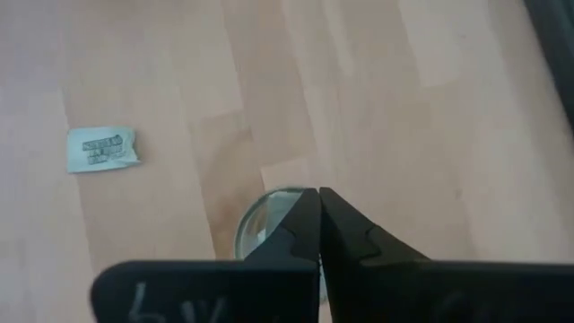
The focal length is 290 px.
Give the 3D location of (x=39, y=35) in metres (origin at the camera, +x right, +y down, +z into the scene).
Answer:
(-0.204, -0.105, 0.238)

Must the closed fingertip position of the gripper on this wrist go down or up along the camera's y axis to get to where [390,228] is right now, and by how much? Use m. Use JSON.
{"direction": "down", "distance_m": 0.032}

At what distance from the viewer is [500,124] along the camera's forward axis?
228 millimetres

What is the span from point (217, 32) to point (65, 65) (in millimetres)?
127

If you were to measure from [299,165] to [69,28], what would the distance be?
22.2 centimetres

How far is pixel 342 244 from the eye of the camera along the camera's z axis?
2.79 inches

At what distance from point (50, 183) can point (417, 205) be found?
0.285m

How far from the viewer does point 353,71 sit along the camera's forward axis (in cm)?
23.3

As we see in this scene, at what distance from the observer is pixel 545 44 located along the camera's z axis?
0.230 metres

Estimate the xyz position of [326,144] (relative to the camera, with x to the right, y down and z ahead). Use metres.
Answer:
(0.032, -0.013, 0.227)

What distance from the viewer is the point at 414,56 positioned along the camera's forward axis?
23.4cm

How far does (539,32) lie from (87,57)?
1.210 ft

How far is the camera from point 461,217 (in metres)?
0.220

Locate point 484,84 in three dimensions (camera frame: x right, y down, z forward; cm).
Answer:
(16.0, -6.2, 23.2)

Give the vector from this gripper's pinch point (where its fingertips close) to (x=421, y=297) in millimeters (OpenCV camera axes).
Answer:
(7, -1, -71)

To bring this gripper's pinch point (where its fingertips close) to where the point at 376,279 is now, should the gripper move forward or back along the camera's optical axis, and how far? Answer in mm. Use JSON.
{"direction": "back", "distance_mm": 56}

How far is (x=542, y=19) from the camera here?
22.9 cm

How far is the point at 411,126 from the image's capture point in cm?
22.8

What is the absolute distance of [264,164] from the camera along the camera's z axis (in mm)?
225

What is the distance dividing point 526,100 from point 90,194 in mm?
353

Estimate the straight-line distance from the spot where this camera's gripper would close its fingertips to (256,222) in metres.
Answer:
0.078

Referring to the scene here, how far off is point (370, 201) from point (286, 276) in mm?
198
